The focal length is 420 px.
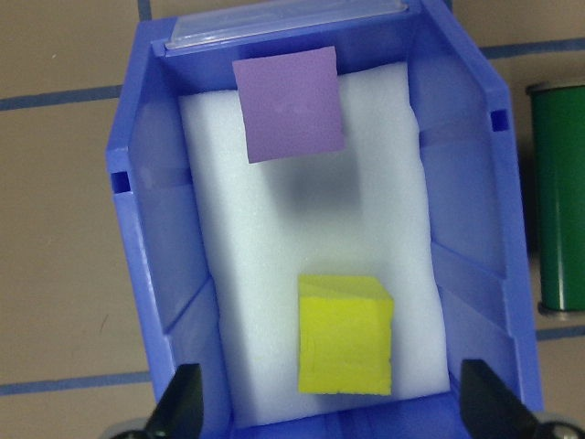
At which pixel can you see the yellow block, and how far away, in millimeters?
(345, 336), 265 millimeters

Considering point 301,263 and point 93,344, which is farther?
point 93,344

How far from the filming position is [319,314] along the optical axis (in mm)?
265

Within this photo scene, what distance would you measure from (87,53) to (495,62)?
1.077ft

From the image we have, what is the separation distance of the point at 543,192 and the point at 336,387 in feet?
0.625

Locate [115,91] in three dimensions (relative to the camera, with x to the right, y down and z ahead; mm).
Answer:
(-146, -103, 341)

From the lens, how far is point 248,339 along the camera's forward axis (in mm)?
324

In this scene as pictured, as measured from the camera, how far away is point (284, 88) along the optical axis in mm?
252

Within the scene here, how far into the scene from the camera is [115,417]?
369 millimetres

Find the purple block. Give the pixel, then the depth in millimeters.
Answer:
(288, 102), 252 millimeters

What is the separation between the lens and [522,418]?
10.8cm

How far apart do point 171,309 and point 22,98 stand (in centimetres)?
23.5

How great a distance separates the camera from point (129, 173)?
0.211 metres

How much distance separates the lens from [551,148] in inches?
11.00

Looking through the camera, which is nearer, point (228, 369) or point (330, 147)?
point (330, 147)

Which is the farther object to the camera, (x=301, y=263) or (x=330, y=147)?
(x=301, y=263)

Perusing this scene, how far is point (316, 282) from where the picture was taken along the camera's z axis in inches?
11.83

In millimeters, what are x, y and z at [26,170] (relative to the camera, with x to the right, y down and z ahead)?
(-222, -41, 348)

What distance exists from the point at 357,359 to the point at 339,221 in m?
0.101
